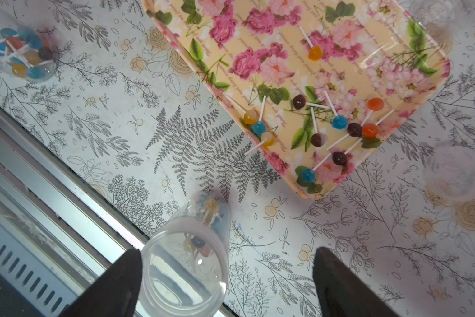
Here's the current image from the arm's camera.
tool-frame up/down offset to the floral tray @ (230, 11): up: 10.8 cm
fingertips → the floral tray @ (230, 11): 24.9 cm
